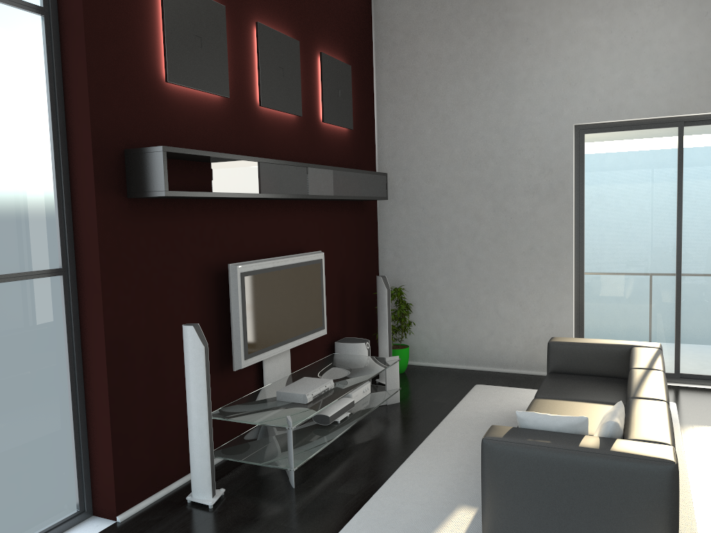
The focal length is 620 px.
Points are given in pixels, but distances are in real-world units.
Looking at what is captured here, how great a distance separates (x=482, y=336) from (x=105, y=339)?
4491 millimetres

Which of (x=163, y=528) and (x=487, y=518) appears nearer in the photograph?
(x=487, y=518)

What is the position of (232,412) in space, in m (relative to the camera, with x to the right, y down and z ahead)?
(-0.90, 1.06, 4.47)

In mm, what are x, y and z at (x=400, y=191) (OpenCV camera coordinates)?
(540, -886, 7306)

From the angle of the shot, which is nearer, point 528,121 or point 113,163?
point 113,163

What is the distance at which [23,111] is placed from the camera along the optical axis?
342cm

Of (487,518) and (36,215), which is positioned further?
(36,215)

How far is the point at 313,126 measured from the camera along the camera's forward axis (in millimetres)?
5994

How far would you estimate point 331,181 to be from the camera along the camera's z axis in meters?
5.69

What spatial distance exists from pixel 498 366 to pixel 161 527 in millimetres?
4348

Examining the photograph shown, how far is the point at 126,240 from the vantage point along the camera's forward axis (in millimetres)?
3835

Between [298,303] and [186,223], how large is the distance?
1.40 meters

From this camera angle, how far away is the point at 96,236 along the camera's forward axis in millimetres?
3638

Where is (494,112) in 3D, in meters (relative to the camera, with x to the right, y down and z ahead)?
(1.52, -1.69, 6.77)

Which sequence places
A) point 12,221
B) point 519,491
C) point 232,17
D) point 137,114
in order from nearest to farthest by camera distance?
point 519,491 < point 12,221 < point 137,114 < point 232,17

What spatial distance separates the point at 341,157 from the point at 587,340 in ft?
10.0

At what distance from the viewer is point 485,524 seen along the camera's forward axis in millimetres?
3237

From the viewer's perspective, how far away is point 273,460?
4302 millimetres

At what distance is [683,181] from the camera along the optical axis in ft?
20.2

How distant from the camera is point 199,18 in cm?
436

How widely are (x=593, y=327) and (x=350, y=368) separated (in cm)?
280

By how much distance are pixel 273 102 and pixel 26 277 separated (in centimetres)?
258

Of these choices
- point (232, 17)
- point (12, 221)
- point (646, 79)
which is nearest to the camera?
point (12, 221)
